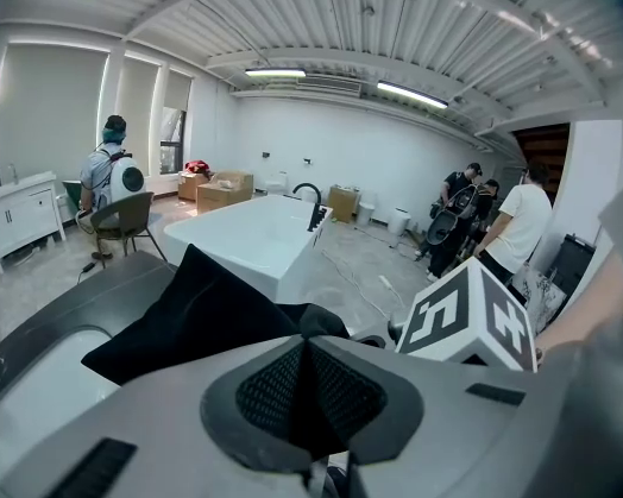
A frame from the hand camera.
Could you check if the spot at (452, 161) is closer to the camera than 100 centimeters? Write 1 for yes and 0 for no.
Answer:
0
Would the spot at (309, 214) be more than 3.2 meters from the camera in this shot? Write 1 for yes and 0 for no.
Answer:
0
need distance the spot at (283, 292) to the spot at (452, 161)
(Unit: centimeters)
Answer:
487.0 centimeters.
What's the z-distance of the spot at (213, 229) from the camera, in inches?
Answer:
38.9 inches.
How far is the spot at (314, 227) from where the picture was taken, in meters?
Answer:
1.275 meters.
